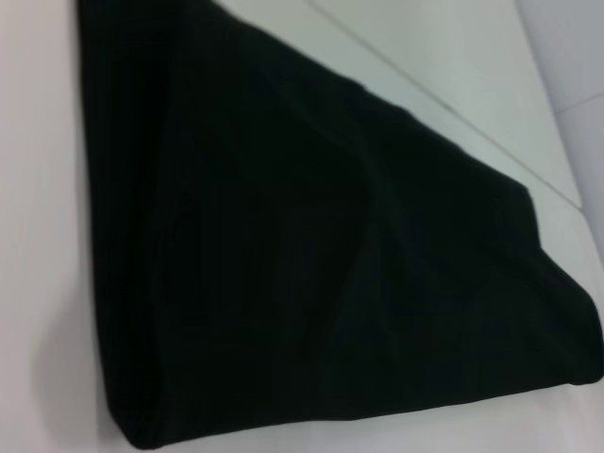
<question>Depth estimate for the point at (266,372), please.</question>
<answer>0.238 meters.</answer>
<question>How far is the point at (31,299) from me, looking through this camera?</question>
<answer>0.182 meters.</answer>
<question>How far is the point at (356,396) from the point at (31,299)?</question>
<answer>0.163 meters.</answer>
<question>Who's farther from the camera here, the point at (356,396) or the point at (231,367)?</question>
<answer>The point at (356,396).</answer>
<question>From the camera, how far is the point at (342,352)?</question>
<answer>0.281 meters.</answer>
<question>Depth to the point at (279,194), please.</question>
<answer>0.281 meters.</answer>
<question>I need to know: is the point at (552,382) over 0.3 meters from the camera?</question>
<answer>Yes.</answer>
